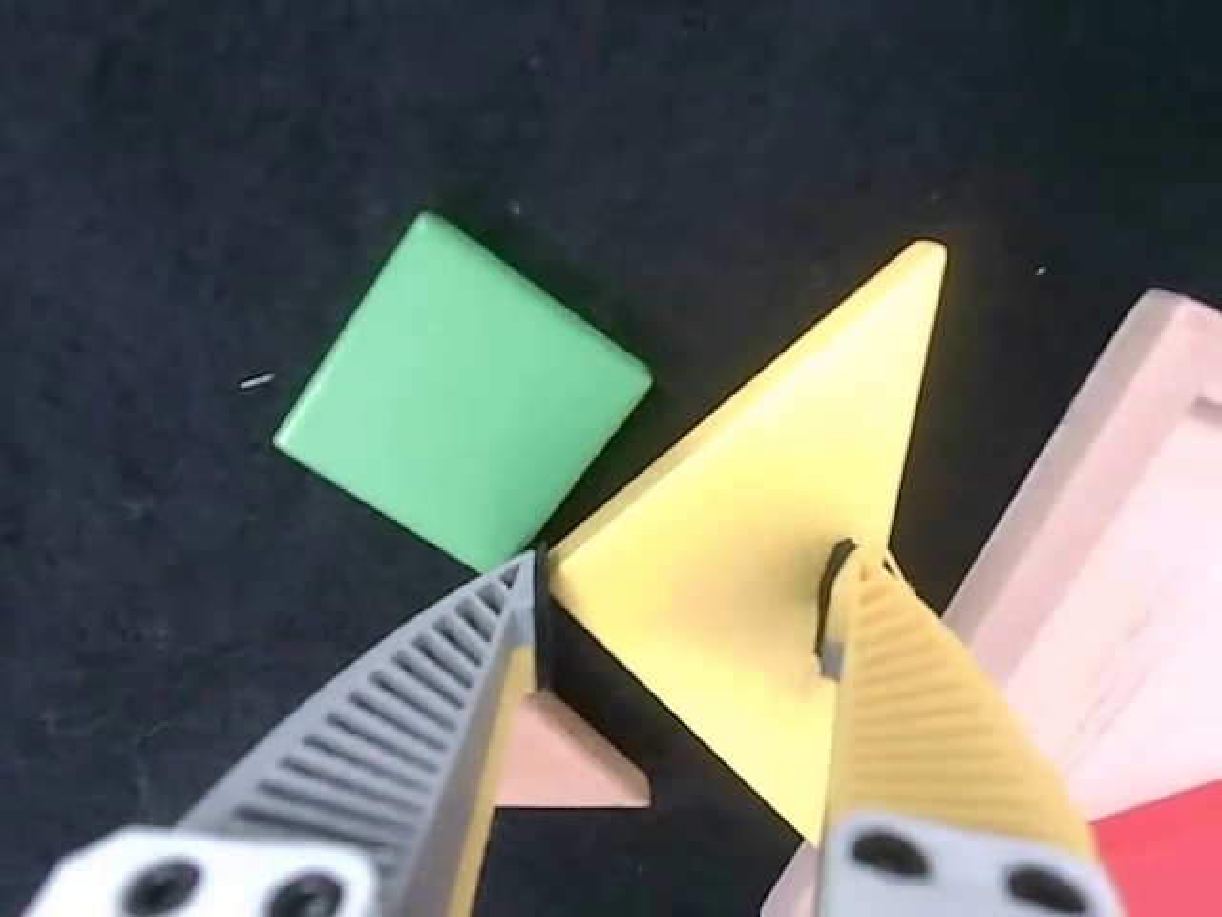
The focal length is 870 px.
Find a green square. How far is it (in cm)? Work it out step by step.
Location: (466, 390)
Edges: (345, 323), (577, 478)
Size in pixels = √((577 − 345)² + (478 − 323)²) = 279 px
Physical size ≈ 3.5 cm
Distance from the camera = focal length × physical size ÷ size in pixels = 870 × 3.5 ÷ 279 = 10.9 cm
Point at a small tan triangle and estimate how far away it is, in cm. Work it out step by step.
Location: (569, 763)
Edges: (572, 713), (572, 807)
Size in pixels = 807 − 713 = 94 px
Physical size ≈ 1.5 cm
Distance from the camera = focal length × physical size ÷ size in pixels = 870 × 1.5 ÷ 94 = 13.9 cm
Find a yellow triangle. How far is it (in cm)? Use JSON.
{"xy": [764, 553], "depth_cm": 11.8}
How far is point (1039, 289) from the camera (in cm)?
10.9
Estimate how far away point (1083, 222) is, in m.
0.106
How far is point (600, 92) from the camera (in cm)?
9.9
